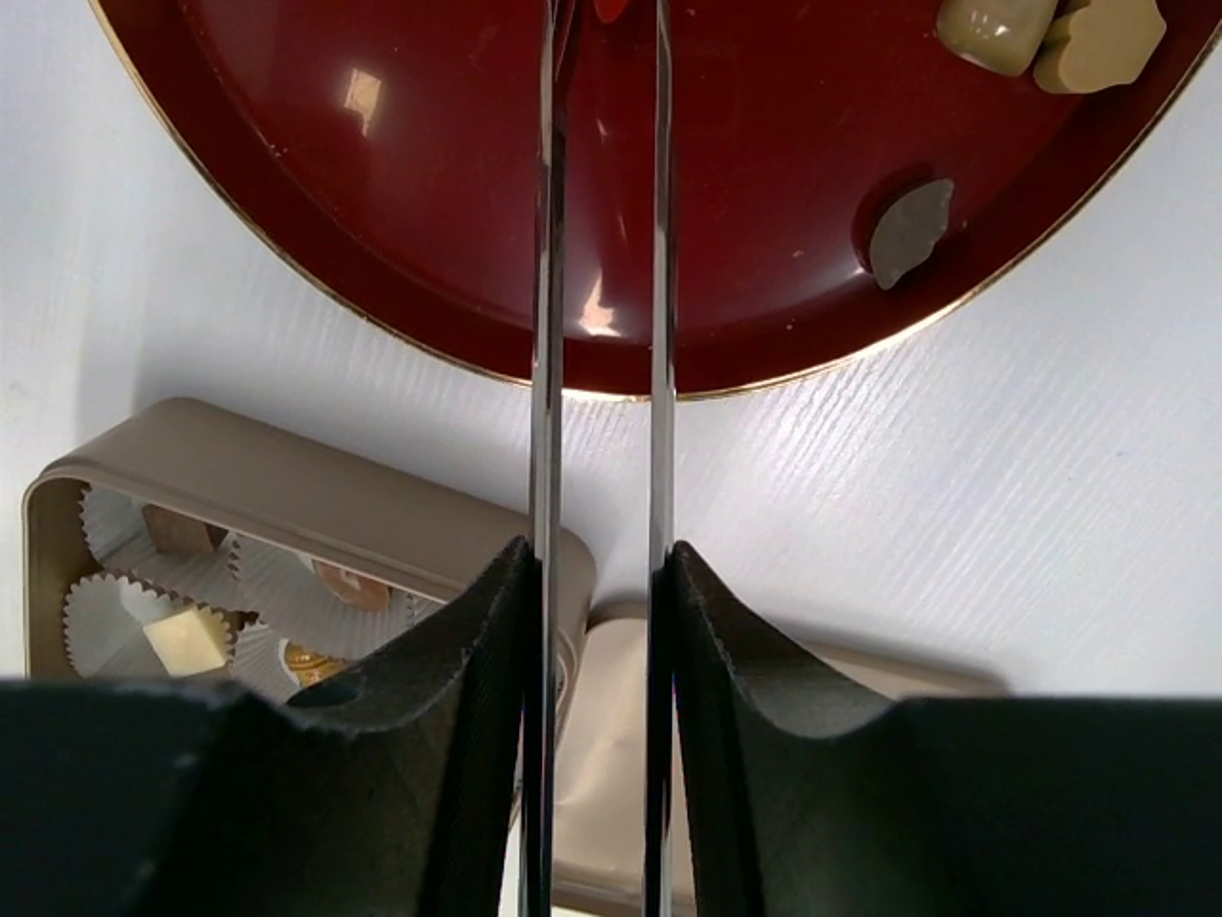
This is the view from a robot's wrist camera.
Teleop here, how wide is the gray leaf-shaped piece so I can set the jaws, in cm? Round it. The true width of the gray leaf-shaped piece is 2 centimeters.
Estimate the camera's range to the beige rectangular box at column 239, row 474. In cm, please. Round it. As far as I can tell, the beige rectangular box at column 239, row 474 is 25 centimeters from the camera.
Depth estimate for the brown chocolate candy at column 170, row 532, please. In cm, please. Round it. The estimated depth of the brown chocolate candy at column 170, row 532 from the camera is 28 centimeters.
